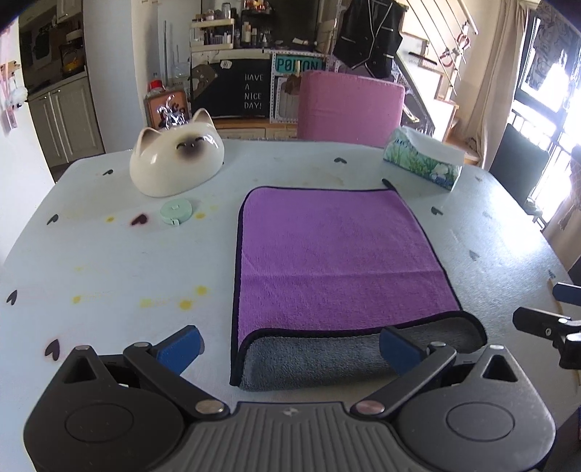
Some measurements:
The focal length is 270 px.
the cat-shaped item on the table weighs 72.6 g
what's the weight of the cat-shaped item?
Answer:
72.6 g
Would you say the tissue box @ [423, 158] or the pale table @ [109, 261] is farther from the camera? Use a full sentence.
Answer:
Measured from the camera, the farther of the tissue box @ [423, 158] and the pale table @ [109, 261] is the tissue box.
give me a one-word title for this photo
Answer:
towel
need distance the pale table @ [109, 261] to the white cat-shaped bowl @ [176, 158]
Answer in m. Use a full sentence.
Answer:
From the pale table @ [109, 261] to the white cat-shaped bowl @ [176, 158] it is 0.187m.
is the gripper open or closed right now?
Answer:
wide open
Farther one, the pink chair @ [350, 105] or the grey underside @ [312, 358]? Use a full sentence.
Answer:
Seen from the camera, of the pink chair @ [350, 105] and the grey underside @ [312, 358] the further one is the pink chair.
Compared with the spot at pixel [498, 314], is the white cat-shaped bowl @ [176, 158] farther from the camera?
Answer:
yes
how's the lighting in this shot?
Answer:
bright, with daylight from the right
